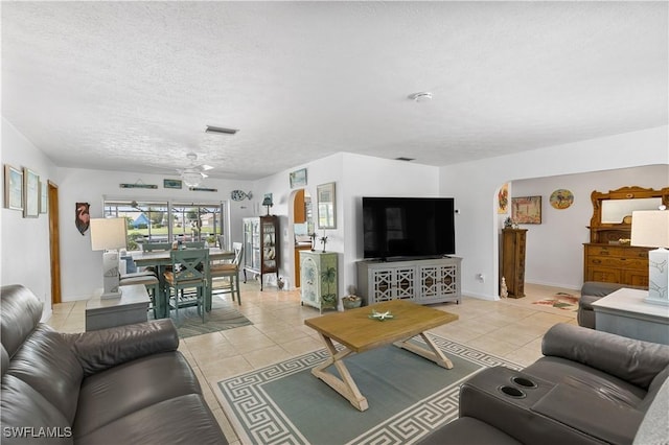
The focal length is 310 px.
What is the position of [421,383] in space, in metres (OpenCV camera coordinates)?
(0.71, 1.32, 2.54)

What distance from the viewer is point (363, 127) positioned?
3.34 meters

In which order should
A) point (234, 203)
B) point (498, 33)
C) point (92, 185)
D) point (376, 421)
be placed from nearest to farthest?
point (498, 33) < point (376, 421) < point (92, 185) < point (234, 203)

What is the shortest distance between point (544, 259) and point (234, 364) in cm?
602

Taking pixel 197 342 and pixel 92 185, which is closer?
pixel 197 342

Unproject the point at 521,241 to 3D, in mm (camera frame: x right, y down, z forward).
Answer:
(3128, 324, 5227)

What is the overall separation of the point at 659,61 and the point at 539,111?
0.92m

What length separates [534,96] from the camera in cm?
255

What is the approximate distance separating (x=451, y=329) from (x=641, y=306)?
1.89m

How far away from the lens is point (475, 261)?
5293 millimetres

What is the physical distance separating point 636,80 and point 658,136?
70.6 inches

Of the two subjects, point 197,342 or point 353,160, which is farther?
point 353,160

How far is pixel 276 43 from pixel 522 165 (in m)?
4.23

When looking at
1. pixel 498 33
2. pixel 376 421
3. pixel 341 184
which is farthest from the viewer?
pixel 341 184

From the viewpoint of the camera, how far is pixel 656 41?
1763 mm

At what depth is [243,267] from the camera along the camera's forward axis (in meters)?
7.23

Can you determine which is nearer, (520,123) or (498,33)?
(498,33)

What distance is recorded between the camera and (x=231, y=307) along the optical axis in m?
4.91

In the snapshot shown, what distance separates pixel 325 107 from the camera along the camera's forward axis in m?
2.71

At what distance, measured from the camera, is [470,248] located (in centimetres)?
536

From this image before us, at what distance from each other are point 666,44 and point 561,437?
2210mm

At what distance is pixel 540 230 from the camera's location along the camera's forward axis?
20.3 feet

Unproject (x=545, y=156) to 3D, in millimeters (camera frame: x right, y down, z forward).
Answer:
(2937, -926, 4348)
